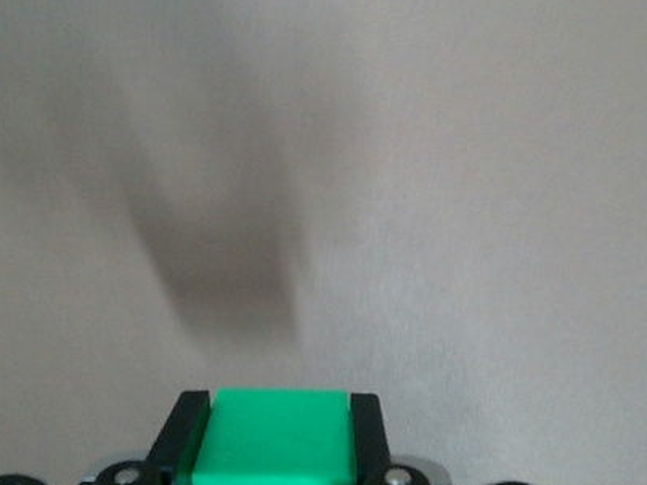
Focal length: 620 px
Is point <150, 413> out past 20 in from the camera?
No

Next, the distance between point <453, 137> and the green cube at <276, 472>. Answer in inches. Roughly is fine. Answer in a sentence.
A straight line from point <453, 137> to the green cube at <276, 472> would be 5 in long.

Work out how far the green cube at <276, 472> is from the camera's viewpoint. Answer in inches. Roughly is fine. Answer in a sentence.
The camera is separated from the green cube at <276, 472> by 5 in.

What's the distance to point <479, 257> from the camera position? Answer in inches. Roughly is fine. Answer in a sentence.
Point <479, 257> has a depth from the camera of 8 in.

